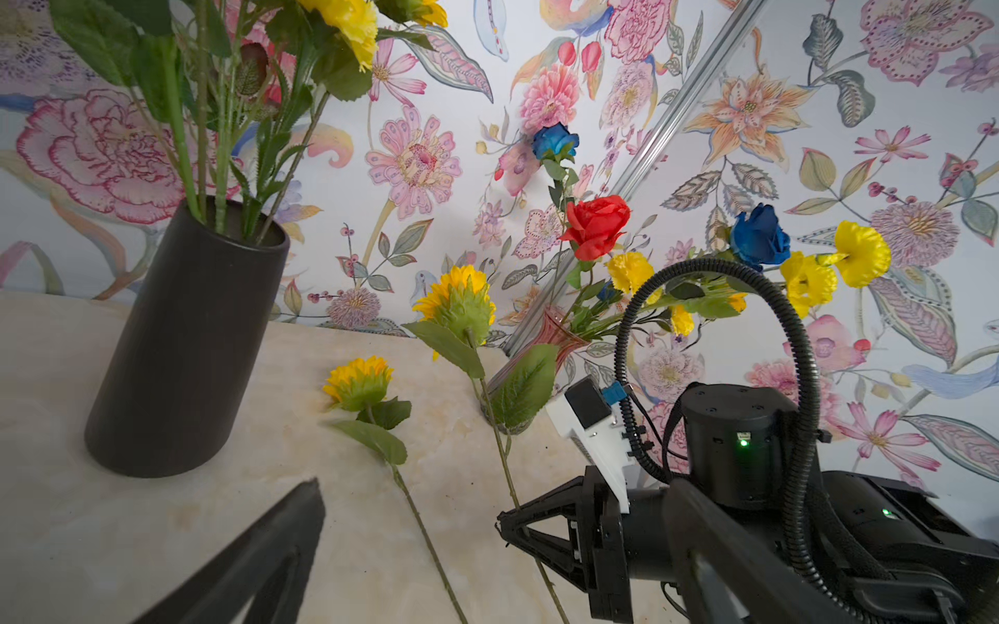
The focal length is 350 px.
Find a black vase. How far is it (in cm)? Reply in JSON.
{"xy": [164, 408], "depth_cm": 26.0}
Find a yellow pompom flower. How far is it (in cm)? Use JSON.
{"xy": [355, 386], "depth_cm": 44.0}
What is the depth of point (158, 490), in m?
0.28
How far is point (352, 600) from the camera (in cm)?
30.2
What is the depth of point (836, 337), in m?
0.57
